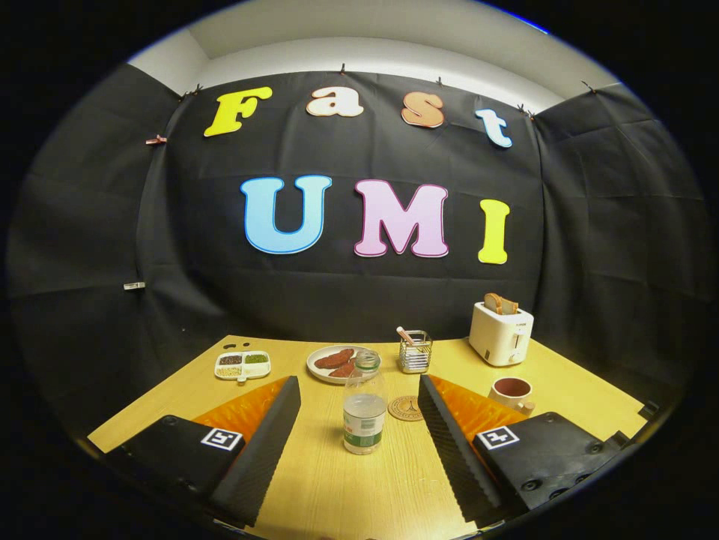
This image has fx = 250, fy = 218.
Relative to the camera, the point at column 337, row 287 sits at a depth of 79.7cm.
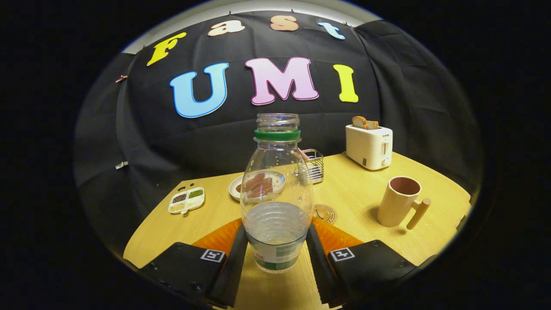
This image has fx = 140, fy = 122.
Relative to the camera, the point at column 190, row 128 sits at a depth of 54.3cm.
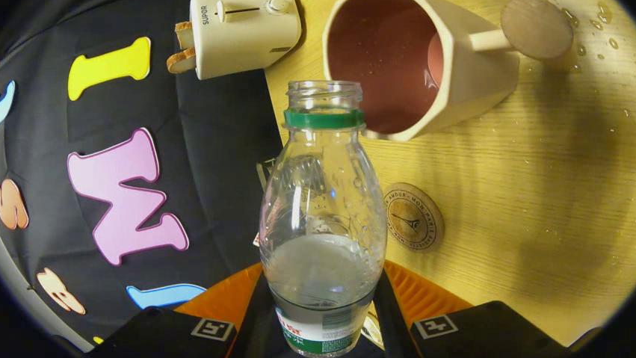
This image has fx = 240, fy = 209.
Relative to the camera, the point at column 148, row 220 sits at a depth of 50.2cm.
